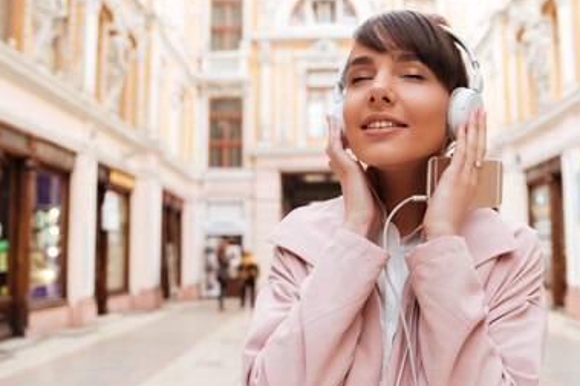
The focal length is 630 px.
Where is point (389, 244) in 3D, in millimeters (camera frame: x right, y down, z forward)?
(207, 106, 1306)

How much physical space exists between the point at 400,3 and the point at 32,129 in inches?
680

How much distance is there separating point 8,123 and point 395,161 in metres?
10.1

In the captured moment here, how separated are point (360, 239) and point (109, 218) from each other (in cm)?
1380

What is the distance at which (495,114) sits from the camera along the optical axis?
19189 millimetres

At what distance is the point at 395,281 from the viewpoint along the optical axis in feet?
4.07

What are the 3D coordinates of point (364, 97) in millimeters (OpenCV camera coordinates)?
(146, -186, 1216)

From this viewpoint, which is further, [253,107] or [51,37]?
[253,107]

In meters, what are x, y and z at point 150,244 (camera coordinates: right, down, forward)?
(-3.67, 1.35, 17.26)

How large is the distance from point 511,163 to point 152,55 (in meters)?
10.4

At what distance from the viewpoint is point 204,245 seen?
23.6 metres

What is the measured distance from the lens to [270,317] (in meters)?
1.23

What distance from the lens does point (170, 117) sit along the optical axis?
801 inches

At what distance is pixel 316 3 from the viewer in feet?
82.5

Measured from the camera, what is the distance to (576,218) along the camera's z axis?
12.8 meters

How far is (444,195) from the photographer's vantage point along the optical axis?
114 centimetres

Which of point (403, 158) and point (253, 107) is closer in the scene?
point (403, 158)

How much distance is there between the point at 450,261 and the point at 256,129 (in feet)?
77.3

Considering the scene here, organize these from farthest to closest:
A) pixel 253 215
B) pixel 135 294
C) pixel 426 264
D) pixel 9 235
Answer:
pixel 253 215 > pixel 135 294 > pixel 9 235 > pixel 426 264

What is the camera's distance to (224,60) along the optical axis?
24933 mm

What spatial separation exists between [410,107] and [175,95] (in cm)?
2052

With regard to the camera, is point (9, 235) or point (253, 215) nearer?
point (9, 235)

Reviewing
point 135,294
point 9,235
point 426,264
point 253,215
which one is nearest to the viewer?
point 426,264
